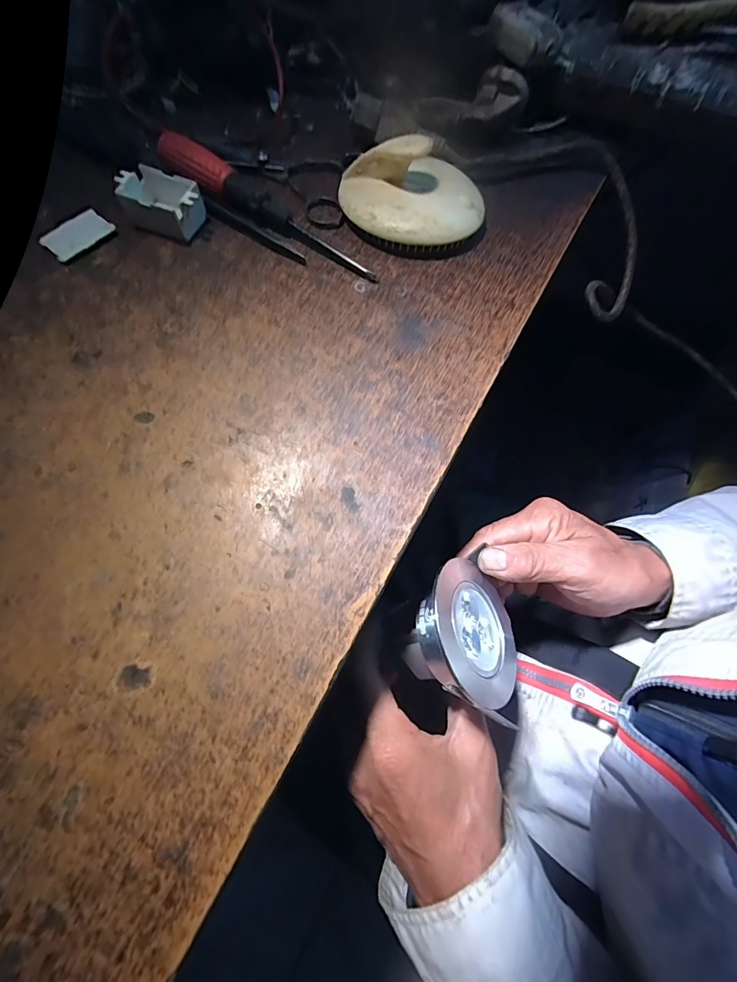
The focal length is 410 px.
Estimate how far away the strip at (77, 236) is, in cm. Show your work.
Opposite edges: (49, 252), (104, 219)
True size ≈ 4.1 cm
Size in the image = sqrt((104 - 49)^2 + (252 - 219)^2) = 64 px
Depth = focal length * true size / size in the image = 410 * 4.1 / 64 = 26.3 cm
